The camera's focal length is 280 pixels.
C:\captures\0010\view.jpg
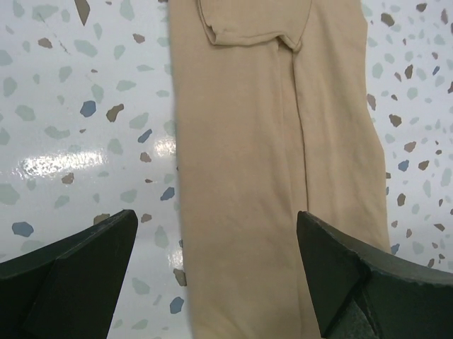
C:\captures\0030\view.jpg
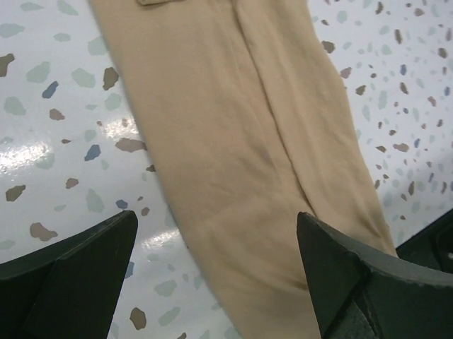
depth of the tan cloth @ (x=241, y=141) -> Roughly 27.6 centimeters from the viewpoint.
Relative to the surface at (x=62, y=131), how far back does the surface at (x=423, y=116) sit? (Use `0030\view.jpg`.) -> The surface at (x=423, y=116) is 17.3 centimeters farther back.
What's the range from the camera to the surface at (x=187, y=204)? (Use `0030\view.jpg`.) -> It's about 25.6 centimeters away.
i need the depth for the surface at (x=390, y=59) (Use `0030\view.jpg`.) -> Roughly 36.8 centimeters.
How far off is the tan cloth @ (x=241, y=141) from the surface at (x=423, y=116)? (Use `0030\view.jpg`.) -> Best guess: 29.5 centimeters.
